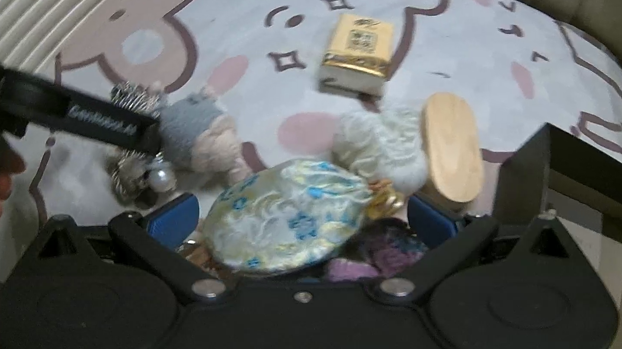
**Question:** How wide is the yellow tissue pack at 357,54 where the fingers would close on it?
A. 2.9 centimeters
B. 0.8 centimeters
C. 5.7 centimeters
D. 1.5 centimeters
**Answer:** C

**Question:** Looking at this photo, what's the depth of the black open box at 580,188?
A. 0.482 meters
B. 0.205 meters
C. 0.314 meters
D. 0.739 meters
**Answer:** B

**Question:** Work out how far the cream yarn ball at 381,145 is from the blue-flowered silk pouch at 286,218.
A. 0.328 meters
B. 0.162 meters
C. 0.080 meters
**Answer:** C

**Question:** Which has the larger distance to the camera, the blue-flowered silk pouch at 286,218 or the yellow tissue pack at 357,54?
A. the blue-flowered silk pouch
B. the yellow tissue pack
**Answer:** B

